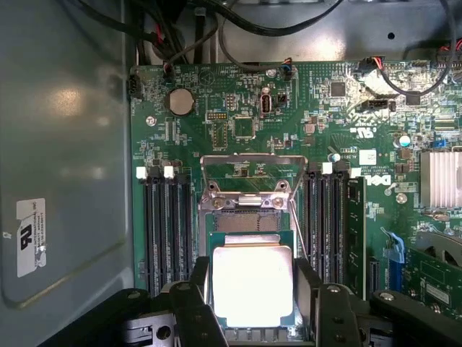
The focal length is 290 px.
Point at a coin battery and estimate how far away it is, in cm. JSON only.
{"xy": [180, 102], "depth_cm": 21.8}
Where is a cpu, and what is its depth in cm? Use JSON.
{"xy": [252, 286], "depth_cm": 13.3}
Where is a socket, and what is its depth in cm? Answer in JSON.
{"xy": [249, 223], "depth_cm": 22.2}
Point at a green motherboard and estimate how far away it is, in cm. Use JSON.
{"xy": [339, 129], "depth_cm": 22.1}
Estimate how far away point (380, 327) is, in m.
0.089
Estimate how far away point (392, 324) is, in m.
0.089
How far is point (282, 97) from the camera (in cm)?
21.3
